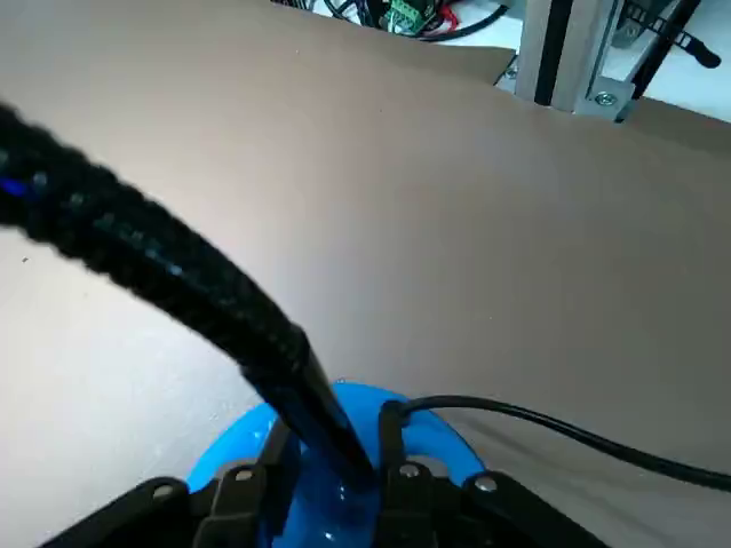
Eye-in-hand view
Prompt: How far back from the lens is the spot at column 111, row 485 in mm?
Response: 184

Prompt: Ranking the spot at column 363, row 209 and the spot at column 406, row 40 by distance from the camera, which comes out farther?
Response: spot at column 406, row 40

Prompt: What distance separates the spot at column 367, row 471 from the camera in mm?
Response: 129

